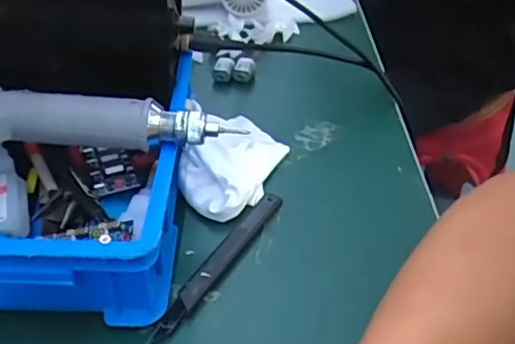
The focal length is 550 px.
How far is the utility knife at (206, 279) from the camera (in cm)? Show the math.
Opposite edges: (277, 196), (147, 343)
True span parallel to the image plane ≈ 13.3 cm
Span in the image = sqrt((277 - 147)^2 + (343 - 196)^2) = 196 px
Distance = focal length * true span / span in the image = 550 * 13.3 / 196 = 37.3 cm
